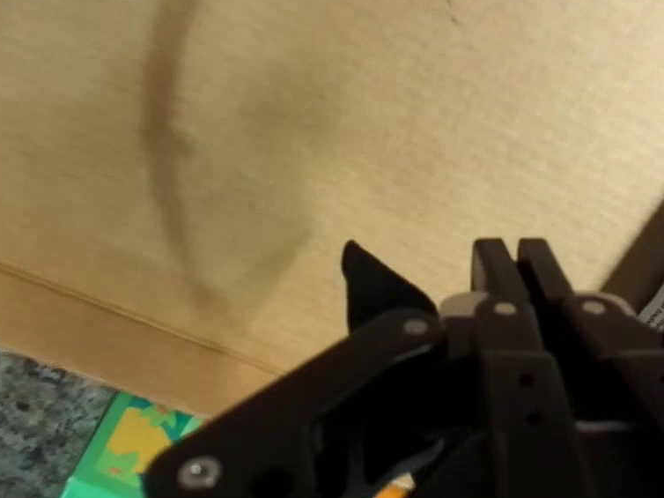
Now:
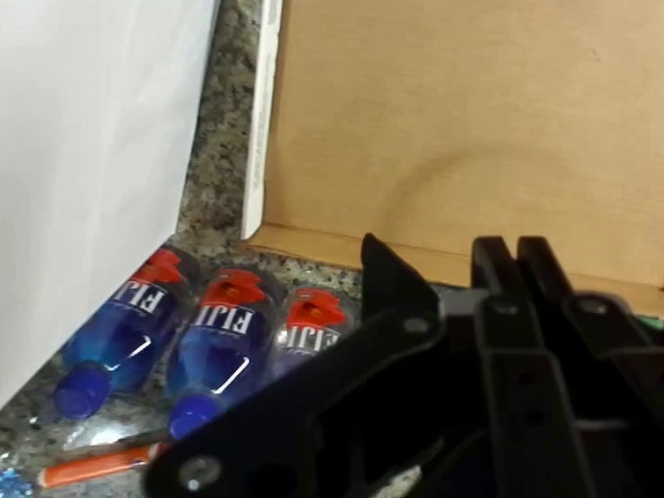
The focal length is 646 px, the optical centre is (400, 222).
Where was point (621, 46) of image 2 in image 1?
[503, 4]
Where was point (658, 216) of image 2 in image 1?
hidden
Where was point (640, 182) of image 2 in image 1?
hidden
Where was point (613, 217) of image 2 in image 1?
hidden
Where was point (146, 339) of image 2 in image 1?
out of view
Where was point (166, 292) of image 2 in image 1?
out of view
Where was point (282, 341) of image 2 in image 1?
out of view
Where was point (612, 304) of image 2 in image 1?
on the gripper
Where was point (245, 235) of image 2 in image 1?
out of view
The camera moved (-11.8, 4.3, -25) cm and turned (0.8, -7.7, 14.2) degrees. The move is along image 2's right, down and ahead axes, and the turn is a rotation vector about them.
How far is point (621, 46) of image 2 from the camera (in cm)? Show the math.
In image 1: (503, 4)
Lens distortion: small
Corrected for the turn = (503, 4) rotated by (-0.8, 7.7, -14.2) degrees = (535, -21)
Parallax in x = 535 − 621 = -86 px
Pixels from centre = 535 − 400 = 135 px
Depth = (focal length × move right − pixels from centre × move ahead) ÷ parallax = (646 × (-11.8) − 135 × (-25)) ÷ (-86) = (-7622.8 − (-3375)) ÷ (-86) = -4247.8 ÷ (-86) = 49.4 cm
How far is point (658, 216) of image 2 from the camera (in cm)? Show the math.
In image 1: hidden, so can't triangulate
Depth by eye ≈ 54.9 cm
